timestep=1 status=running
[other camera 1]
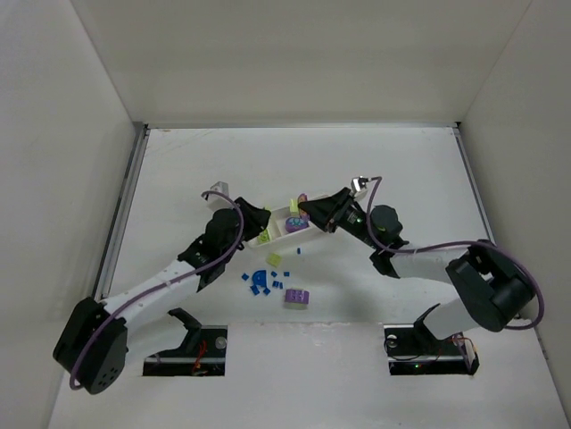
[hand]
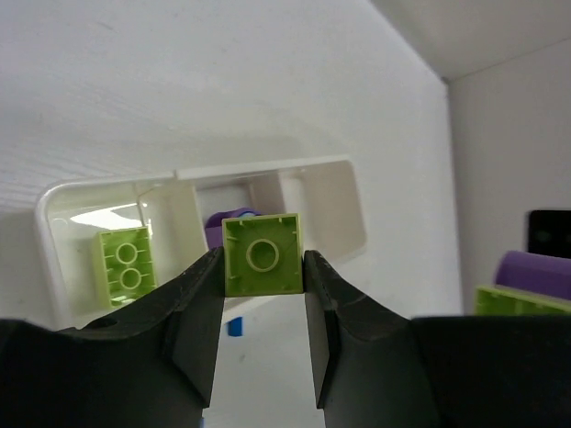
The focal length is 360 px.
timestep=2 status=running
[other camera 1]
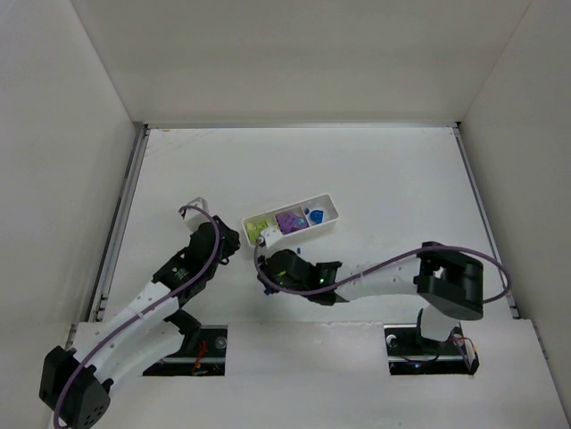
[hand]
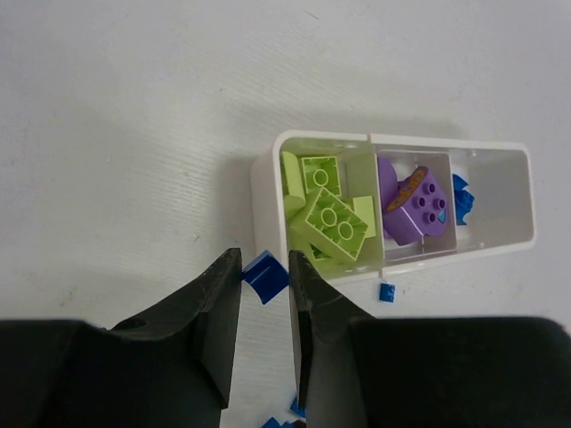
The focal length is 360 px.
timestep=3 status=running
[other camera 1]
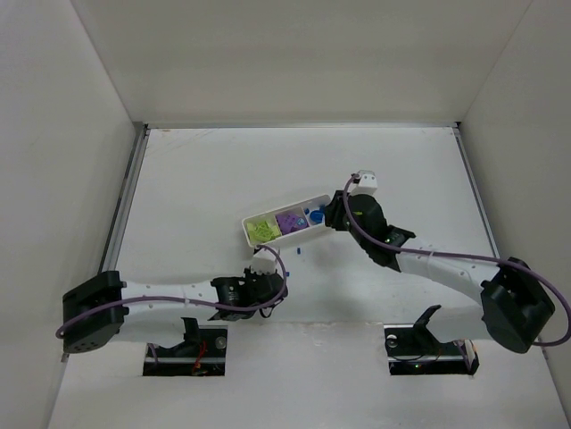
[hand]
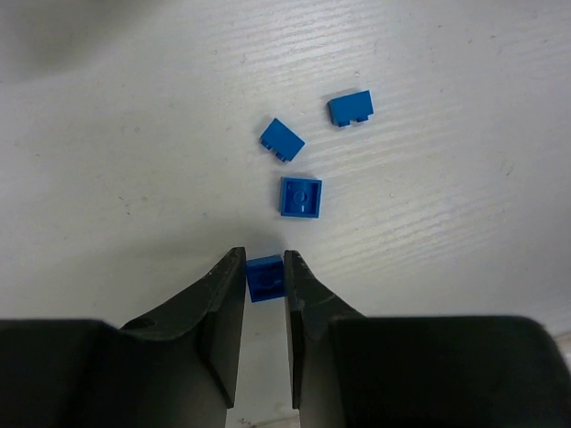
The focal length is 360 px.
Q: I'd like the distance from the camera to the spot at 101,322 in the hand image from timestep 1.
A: 75 millimetres
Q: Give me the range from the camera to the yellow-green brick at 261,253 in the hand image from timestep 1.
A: 144 millimetres
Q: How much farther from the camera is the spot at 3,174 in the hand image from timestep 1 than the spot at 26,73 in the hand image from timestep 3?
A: 66 millimetres
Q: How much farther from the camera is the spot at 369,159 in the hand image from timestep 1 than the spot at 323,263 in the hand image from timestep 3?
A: 345 millimetres
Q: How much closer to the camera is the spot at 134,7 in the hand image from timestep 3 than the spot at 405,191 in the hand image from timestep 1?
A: 438 millimetres
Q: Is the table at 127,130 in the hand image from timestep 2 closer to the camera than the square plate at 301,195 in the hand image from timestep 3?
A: No
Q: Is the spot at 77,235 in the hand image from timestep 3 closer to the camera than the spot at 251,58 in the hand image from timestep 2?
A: Yes
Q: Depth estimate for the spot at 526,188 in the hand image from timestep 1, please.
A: 692 millimetres
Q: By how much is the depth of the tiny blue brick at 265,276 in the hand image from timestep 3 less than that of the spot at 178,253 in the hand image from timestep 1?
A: 119 millimetres
